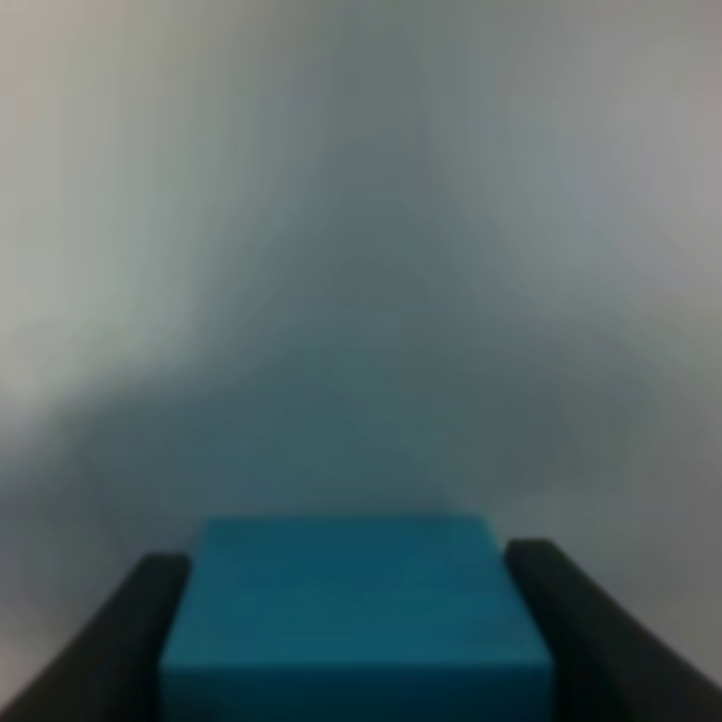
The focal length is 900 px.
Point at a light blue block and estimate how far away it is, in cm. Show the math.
Location: (328, 620)
Opposite edges: (176, 619), (531, 619)
Apparent size = 531 - 176 = 355 px
Physical size: about 4.2 cm
Depth = focal length * physical size / apparent size = 900 * 4.2 / 355 = 10.6 cm
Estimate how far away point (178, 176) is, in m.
0.122
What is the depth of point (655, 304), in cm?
12.8
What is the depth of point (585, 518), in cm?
13.4
